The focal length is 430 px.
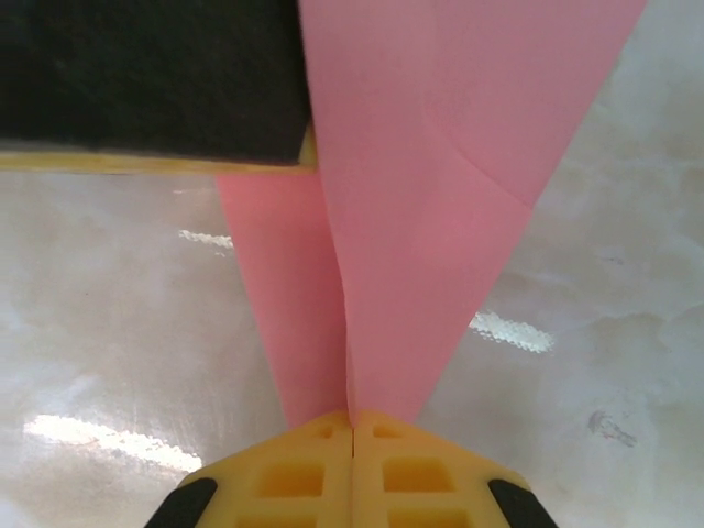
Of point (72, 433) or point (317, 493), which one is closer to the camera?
point (317, 493)

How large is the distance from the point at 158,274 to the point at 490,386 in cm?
8.5

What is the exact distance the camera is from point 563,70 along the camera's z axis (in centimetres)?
10.5

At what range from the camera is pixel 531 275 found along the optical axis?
0.353ft

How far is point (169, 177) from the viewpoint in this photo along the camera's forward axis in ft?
0.325

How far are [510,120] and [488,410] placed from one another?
7.2 centimetres

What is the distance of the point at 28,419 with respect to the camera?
0.323ft

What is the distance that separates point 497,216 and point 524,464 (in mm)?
64

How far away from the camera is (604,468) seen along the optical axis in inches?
4.41

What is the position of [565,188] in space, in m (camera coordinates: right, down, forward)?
(0.053, -0.020, 0.107)

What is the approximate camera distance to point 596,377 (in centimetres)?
11.1

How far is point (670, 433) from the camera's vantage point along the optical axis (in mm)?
113

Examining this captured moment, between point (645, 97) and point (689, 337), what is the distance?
6.3cm

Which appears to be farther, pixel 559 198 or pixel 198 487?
pixel 559 198

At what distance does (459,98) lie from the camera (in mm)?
105

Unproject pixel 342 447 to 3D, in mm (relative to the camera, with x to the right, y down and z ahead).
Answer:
(-2, 30, 73)
